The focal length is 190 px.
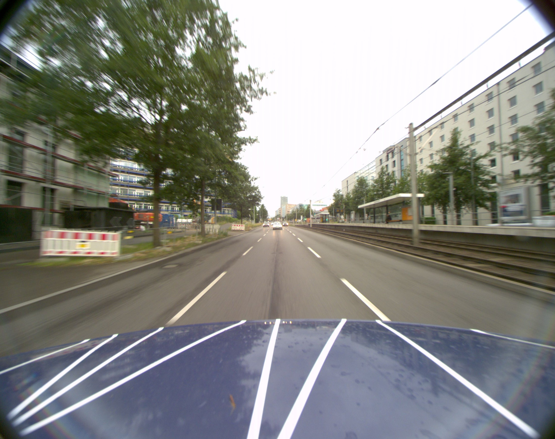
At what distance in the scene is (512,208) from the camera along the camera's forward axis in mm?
11486

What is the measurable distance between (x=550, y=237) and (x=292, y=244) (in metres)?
11.5

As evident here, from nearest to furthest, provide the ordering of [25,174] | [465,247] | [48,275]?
[48,275], [465,247], [25,174]

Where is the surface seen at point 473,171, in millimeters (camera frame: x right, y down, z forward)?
(25870, -6667, 25887)

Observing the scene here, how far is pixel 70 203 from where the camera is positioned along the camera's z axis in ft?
51.4

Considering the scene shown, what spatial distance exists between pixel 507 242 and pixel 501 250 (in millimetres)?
538

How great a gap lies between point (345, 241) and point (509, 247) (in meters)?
8.18

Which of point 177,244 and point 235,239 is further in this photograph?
point 235,239

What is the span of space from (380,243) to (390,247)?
1.84m

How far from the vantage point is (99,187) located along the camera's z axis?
18322 mm

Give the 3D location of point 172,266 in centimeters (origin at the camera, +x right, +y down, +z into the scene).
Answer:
(-413, 175, 762)

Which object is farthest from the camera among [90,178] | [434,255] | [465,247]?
[90,178]

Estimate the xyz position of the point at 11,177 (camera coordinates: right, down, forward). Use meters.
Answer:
(-16.38, -2.70, 11.97)

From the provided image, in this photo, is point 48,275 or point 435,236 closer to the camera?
point 48,275

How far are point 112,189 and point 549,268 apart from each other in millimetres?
28299

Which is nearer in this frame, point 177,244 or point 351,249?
point 351,249

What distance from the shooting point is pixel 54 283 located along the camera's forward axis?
5.41 m

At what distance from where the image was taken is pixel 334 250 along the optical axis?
33.3 ft

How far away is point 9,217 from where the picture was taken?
1017 centimetres

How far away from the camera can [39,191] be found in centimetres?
1364

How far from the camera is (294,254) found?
9.23 m

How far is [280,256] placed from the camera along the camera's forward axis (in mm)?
9099

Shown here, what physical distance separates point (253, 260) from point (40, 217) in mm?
16678
